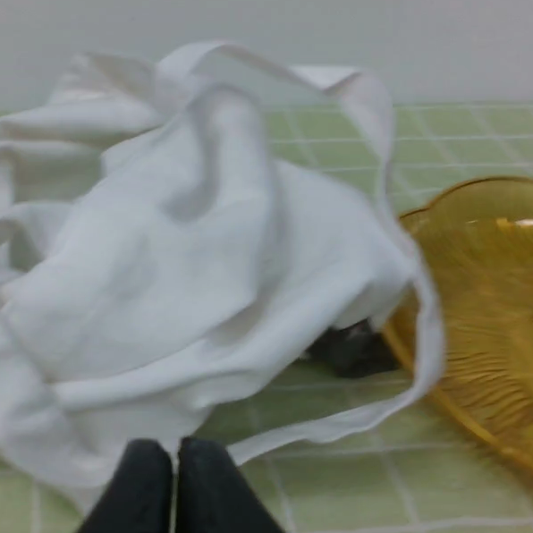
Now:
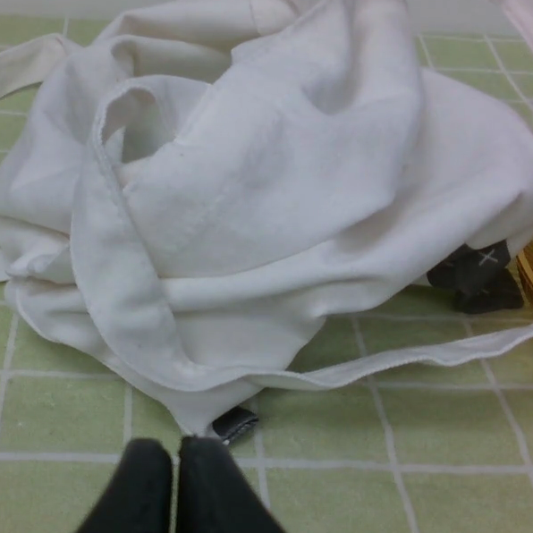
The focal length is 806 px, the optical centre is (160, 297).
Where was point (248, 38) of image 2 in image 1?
[119, 140]
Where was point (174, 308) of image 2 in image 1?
[66, 410]
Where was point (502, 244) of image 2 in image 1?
[365, 321]
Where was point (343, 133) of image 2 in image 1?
[208, 238]
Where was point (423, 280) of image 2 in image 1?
[305, 350]
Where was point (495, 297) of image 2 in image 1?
[373, 361]
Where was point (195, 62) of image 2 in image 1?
[73, 159]
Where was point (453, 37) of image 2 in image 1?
[323, 107]
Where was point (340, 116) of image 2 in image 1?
[199, 223]
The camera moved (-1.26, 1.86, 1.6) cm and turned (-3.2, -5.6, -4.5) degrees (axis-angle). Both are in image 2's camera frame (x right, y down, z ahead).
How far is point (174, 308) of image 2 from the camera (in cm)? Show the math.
Match in image 1: (66, 410)
Lens distortion: small
Without the rotation = (66, 410) rotated by (3.2, 5.6, 4.5) degrees = (139, 359)
Disparity in y = 359 - 308 = 51 px
Pixels from centre = 359 - 297 = 62 px
Depth = (focal length * move down - pixels from centre * move ahead) / disparity = (806 * 1.86 - 62 * 1.6) / 51 = (1499.16 - 99.2) / 51 = 1399.96 / 51 = 27.5 cm
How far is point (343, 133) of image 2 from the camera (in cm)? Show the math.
Match in image 1: (208, 238)
Lens distortion: small
Without the rotation = (208, 238) rotated by (3.2, 5.6, 4.5) degrees = (295, 199)
Disparity in y = 199 - 133 = 66 px
Pixels from centre = 199 - 297 = -98 px
Depth = (focal length * move down - pixels from centre * move ahead) / disparity = (806 * 1.86 - (-98) * 1.6) / 66 = (1499.16 - (-156.8)) / 66 = 1655.96 / 66 = 25.1 cm
